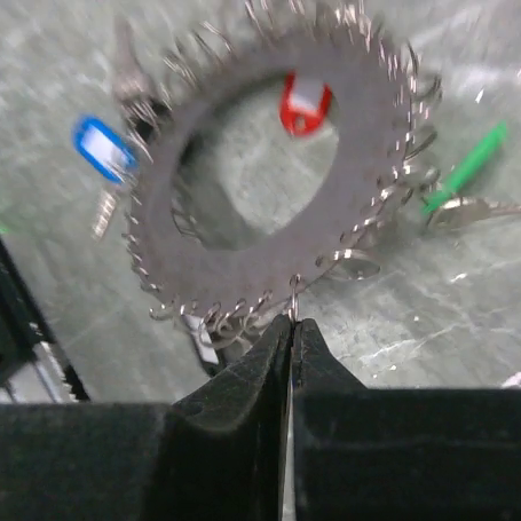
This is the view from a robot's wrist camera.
How wide is the red tag at (306, 97), so I know how far to open the claw? Answer: About 2.2 cm.
